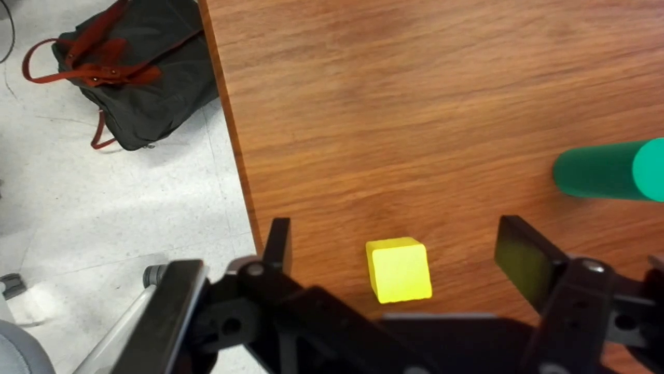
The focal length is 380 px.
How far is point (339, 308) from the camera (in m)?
0.090
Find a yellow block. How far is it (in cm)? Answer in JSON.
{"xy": [395, 255], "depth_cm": 21.1}
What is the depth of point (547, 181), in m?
0.241
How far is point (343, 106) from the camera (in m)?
0.240
